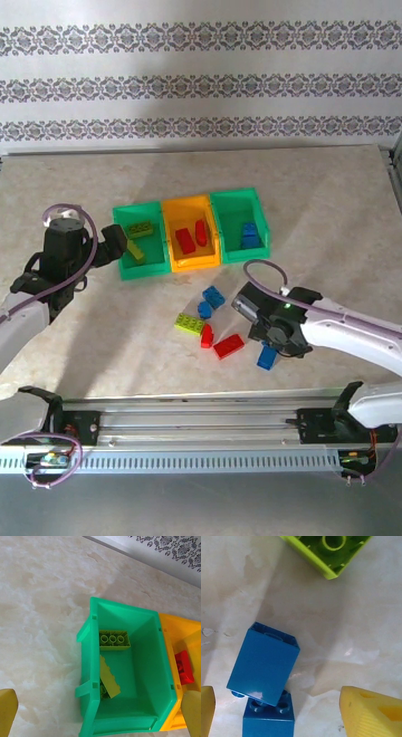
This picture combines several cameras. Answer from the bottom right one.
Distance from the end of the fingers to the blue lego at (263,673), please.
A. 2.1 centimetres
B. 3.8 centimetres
A. 2.1 centimetres
